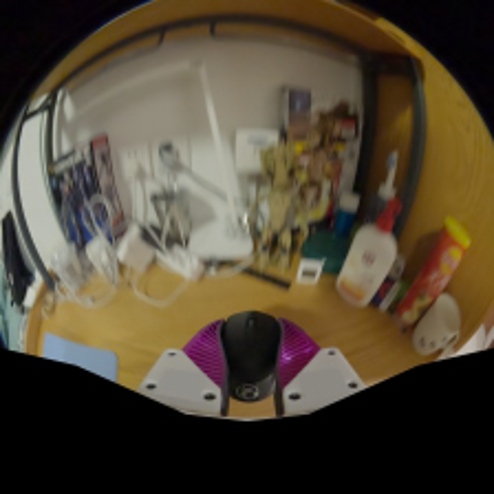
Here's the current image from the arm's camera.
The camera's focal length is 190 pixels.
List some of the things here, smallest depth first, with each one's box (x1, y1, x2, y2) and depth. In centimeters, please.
white lotion bottle: [335, 198, 401, 307]; 25.1 cm
white cable: [82, 194, 115, 245]; 33.3 cm
white power adapter: [117, 223, 154, 273]; 34.4 cm
white power adapter: [86, 236, 119, 284]; 35.0 cm
white cable: [128, 269, 190, 309]; 35.2 cm
white power adapter: [157, 245, 205, 280]; 36.3 cm
blue bottle: [333, 192, 359, 238]; 38.9 cm
white cable: [207, 256, 256, 278]; 40.1 cm
white desk lamp: [157, 62, 254, 260]; 44.6 cm

